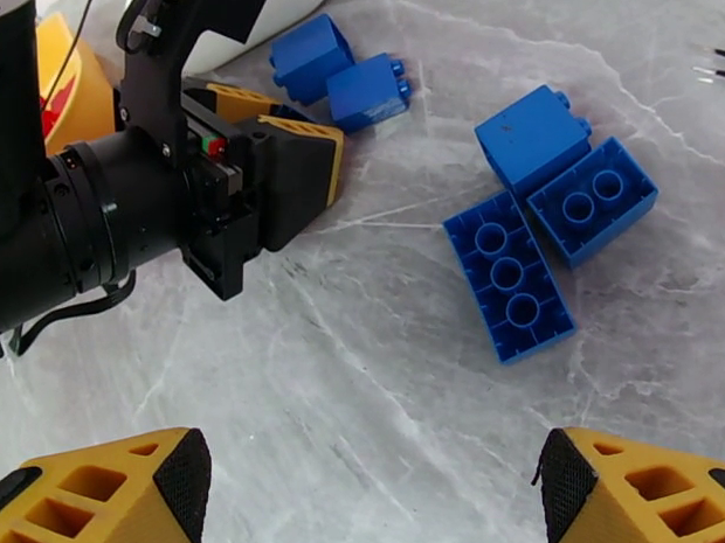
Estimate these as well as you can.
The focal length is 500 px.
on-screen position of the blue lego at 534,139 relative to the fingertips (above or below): Above
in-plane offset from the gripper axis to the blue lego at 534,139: Right by 6 centimetres and up by 2 centimetres
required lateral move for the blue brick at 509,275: Right
